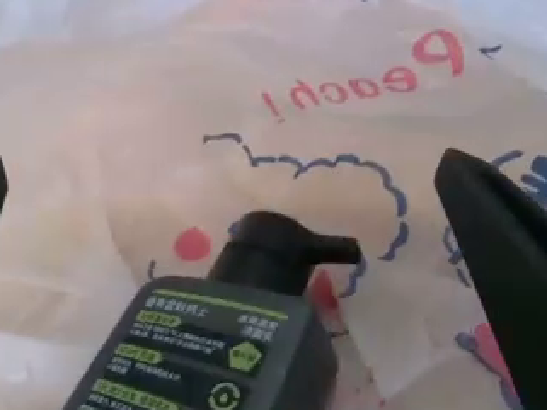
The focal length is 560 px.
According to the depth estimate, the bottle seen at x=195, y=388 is fourteen centimetres from the camera.
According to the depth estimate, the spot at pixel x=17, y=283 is twenty-one centimetres from the camera.
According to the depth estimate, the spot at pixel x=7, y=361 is nineteen centimetres from the camera.
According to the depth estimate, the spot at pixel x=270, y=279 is eighteen centimetres from the camera.
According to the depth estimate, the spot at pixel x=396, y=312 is nineteen centimetres from the camera.
